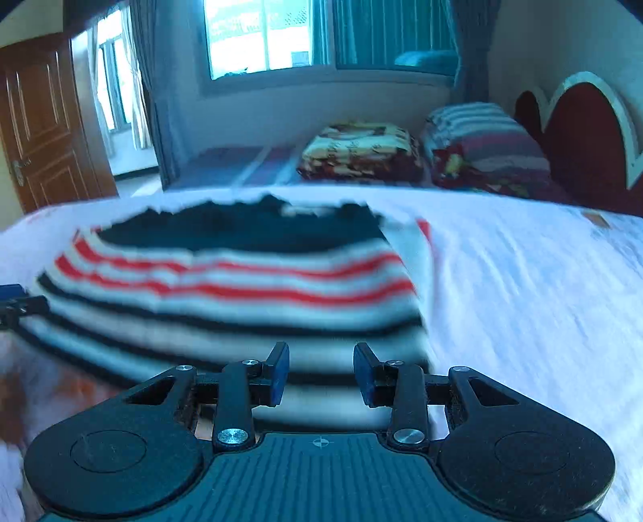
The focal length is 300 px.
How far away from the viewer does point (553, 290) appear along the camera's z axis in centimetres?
23.0

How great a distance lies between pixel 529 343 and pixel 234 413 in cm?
22.3

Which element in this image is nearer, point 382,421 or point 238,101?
point 382,421

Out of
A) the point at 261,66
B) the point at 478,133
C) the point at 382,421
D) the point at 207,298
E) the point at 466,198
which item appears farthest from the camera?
the point at 261,66

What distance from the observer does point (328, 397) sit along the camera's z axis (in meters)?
0.17

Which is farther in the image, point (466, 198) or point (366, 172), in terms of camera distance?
point (366, 172)

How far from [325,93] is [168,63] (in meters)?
0.97

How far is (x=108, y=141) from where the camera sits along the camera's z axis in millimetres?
2635

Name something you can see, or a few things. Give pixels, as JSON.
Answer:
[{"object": "wooden door", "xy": [44, 117]}]

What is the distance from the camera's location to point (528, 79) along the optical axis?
112.2cm

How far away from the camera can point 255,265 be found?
0.846ft

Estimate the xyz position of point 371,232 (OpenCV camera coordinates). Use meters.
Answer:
(0.047, -0.044, 0.282)

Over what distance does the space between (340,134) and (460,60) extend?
882 mm

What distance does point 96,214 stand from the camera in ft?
1.46

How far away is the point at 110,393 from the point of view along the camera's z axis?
0.553ft

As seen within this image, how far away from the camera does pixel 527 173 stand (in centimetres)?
93.9

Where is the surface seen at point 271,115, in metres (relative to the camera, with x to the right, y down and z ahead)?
(-0.297, -0.939, 1.524)

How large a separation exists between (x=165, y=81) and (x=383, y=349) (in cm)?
189.0
